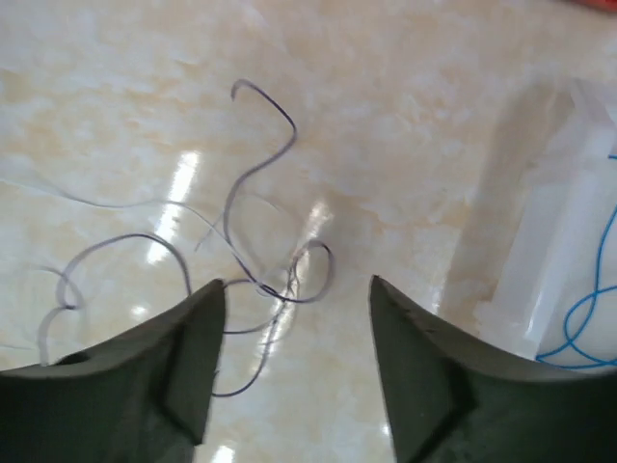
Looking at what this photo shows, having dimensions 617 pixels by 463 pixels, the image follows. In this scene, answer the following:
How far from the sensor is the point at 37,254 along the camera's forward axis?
0.303 metres

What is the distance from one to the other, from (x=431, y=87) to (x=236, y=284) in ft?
0.632

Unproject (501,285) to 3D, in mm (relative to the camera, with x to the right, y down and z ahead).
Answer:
(125, 32, 242)

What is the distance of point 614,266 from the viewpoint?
0.237 metres

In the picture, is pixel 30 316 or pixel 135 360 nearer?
pixel 135 360

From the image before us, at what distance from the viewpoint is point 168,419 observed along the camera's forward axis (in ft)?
0.266

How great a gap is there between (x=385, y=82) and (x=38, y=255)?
30.0 centimetres

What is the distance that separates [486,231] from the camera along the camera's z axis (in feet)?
0.822

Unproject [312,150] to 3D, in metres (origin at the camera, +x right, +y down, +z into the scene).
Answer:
(0.003, -0.059, 0.265)

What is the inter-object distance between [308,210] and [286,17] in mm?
136

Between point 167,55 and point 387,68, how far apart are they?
6.33 inches

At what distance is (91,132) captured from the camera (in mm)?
290

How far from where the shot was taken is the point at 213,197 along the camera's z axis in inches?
10.94

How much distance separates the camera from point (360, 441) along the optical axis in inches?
10.64

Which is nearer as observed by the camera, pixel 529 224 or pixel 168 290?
pixel 529 224

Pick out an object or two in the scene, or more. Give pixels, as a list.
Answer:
- blue cable (588, 309)

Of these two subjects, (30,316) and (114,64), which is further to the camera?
(30,316)

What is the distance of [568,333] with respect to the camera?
242mm
